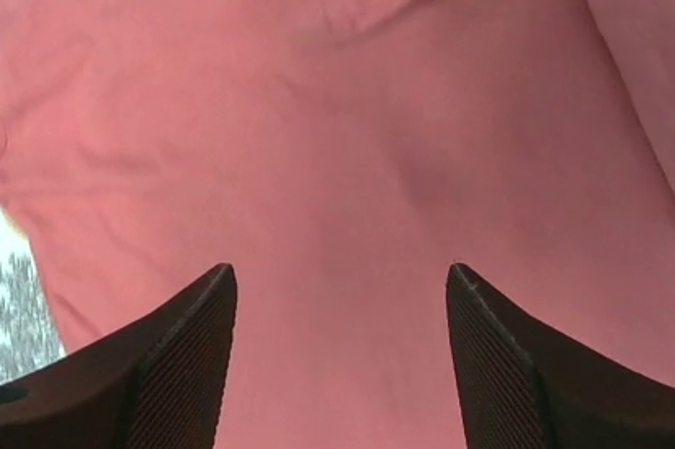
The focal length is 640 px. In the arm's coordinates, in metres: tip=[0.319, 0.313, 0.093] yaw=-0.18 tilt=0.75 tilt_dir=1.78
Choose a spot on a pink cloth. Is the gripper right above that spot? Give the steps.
Pink cloth: pixel (339, 46)
Spot straight below the gripper: (413, 215)
Error right in the image ≈ -0.026 m
Error up in the image ≈ 0.056 m
Image right, in the arm's axes = (cos(yaw), sin(yaw)) = (cos(-0.18), sin(-0.18)) = (0.984, -0.179)
Image up, in the arm's axes = (-sin(yaw), cos(yaw)) = (0.179, 0.984)
Move = error right × image right + error up × image up = -0.026 × (0.984, -0.179) + 0.056 × (0.179, 0.984) = (-0.016, 0.060) m
New position = tip + move = (0.319, 0.313) + (-0.016, 0.060) = (0.303, 0.373) m
Distance to move = √((-0.016)² + 0.060²) = 0.062 m
Lined up (within 0.02 m)? 0.062 ≥ 0.02, so no
